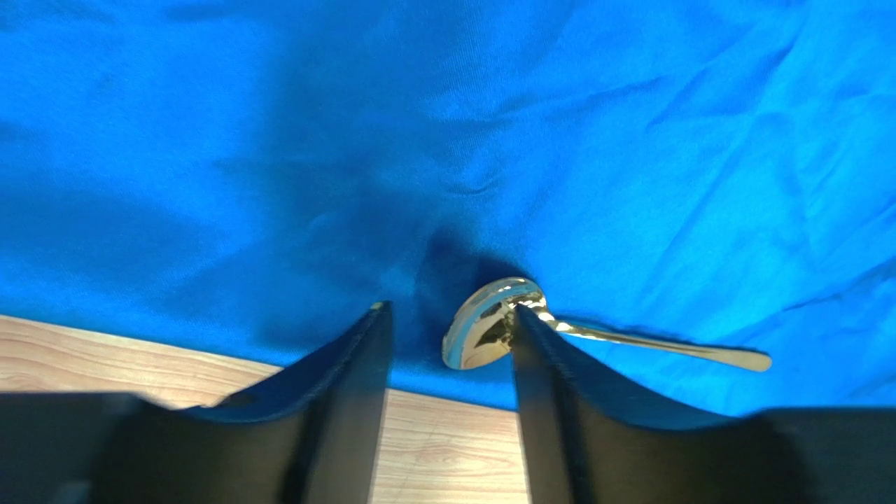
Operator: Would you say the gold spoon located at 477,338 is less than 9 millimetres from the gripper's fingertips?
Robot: no
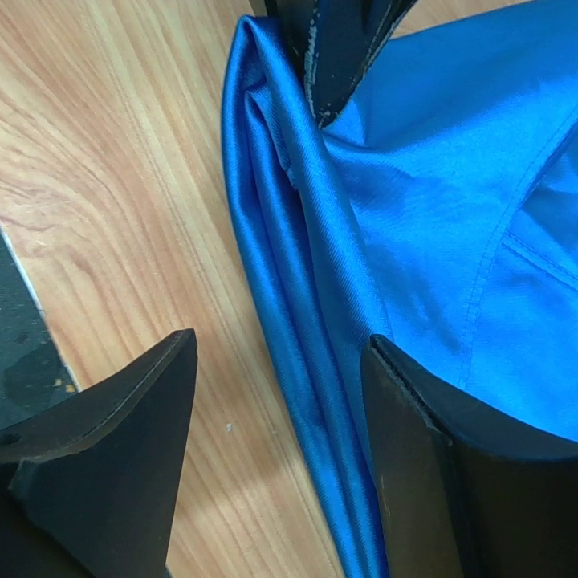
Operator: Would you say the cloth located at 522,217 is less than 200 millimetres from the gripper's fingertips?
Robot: yes
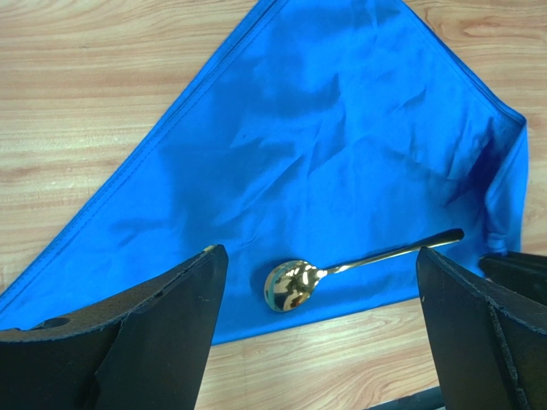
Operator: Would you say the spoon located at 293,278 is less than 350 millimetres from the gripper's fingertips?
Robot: yes
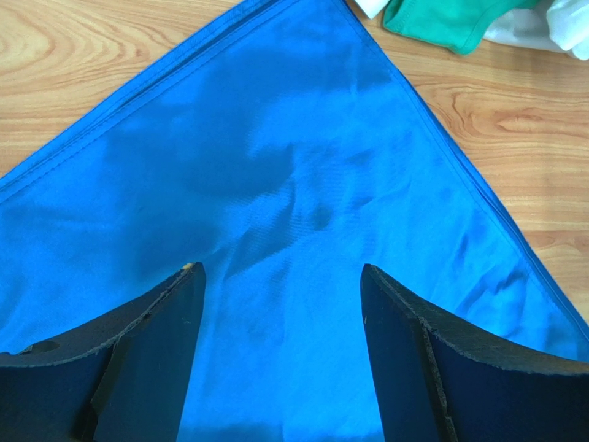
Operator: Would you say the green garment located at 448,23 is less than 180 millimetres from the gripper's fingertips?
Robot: no
